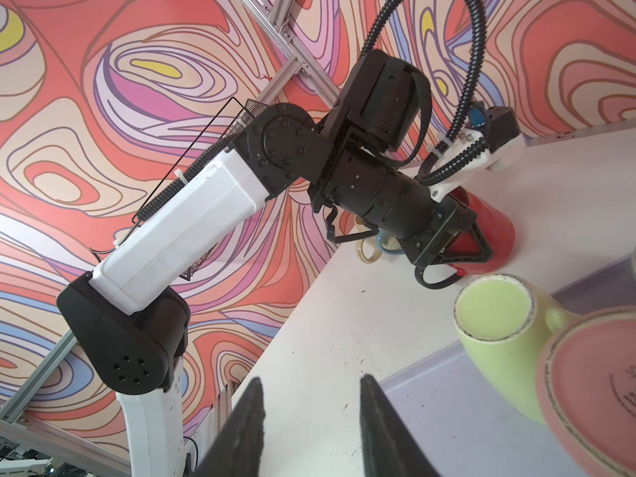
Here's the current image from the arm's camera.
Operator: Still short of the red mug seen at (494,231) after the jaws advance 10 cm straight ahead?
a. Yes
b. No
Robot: a
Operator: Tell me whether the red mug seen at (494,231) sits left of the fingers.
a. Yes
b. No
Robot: b
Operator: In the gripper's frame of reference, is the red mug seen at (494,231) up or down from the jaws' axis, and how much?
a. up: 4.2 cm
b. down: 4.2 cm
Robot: b
